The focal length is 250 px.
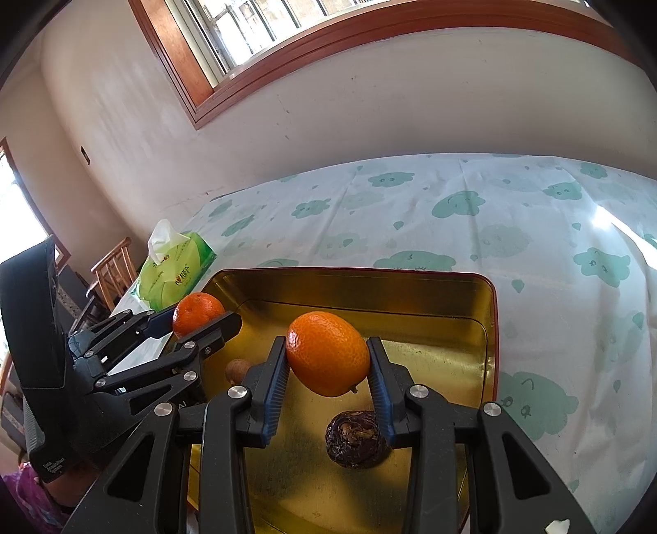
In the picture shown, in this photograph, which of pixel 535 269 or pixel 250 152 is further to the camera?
pixel 250 152

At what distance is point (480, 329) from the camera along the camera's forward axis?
0.145m

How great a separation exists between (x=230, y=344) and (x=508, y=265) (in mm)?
262

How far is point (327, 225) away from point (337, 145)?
1.108 feet

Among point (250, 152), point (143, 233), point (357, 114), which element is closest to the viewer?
point (357, 114)

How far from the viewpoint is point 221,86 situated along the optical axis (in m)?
0.575

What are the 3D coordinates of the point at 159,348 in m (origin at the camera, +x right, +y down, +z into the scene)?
(-0.218, 0.091, 0.268)

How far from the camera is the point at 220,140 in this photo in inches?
26.35

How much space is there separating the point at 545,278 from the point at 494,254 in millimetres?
52

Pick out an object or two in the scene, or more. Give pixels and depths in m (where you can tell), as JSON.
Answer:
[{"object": "small brown nut-like fruit", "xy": [237, 370], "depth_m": 0.178}, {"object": "dark wrinkled fruit", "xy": [355, 438], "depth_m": 0.110}, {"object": "wooden chair", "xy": [113, 271], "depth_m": 0.975}, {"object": "white scrap", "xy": [557, 526]}]

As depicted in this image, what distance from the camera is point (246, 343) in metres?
0.223

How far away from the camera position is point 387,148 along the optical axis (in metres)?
0.488

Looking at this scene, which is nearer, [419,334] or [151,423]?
[151,423]

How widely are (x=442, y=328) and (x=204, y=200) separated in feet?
3.559

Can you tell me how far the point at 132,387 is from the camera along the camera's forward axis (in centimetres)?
9.6

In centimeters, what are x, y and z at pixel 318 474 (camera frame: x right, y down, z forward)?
(-0.5, 12.1, 12.3)

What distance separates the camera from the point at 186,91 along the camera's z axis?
53.5 centimetres

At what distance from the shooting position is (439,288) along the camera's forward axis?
14.4 cm
